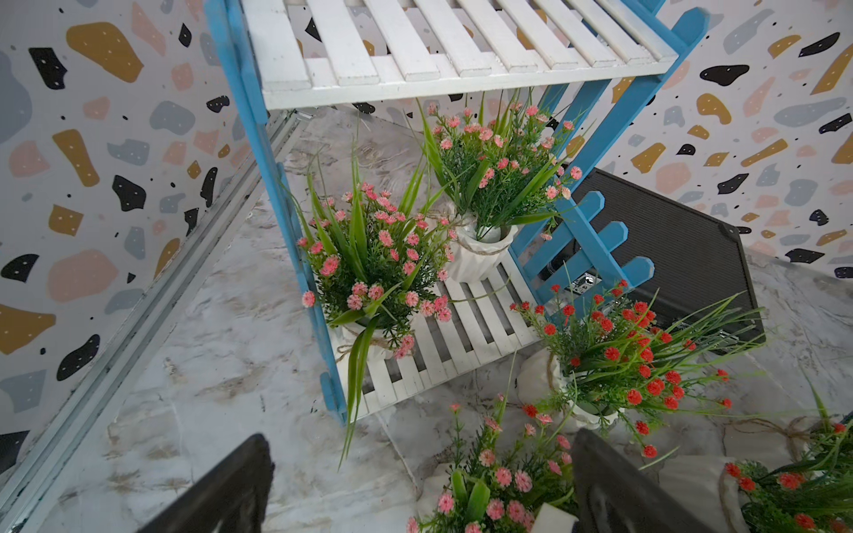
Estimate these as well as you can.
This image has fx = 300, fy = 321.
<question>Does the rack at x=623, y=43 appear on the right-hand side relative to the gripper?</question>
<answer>Yes.</answer>
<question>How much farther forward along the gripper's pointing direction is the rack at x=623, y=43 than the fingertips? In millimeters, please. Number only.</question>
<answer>175</answer>
